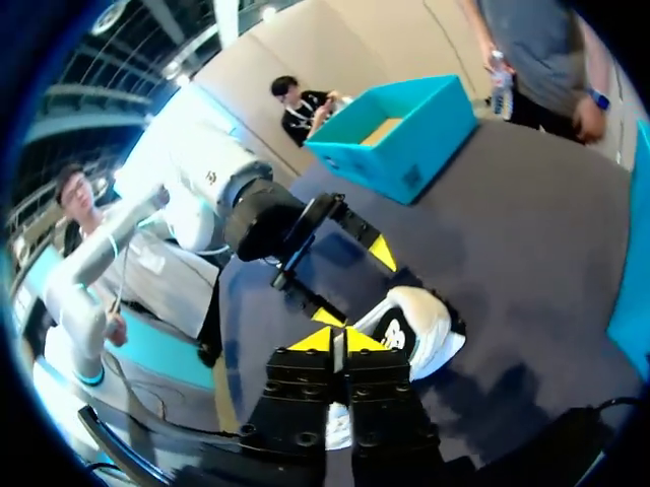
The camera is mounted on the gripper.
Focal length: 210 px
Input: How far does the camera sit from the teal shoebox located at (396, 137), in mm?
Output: 306 mm
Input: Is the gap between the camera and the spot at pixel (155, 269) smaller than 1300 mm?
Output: Yep
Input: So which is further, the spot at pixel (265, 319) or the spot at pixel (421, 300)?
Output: The spot at pixel (265, 319)
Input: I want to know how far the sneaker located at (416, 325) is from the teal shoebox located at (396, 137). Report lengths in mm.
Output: 285 mm
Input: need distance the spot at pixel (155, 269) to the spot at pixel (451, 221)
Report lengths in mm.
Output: 939 mm
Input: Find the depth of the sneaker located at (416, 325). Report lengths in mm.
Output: 168 mm
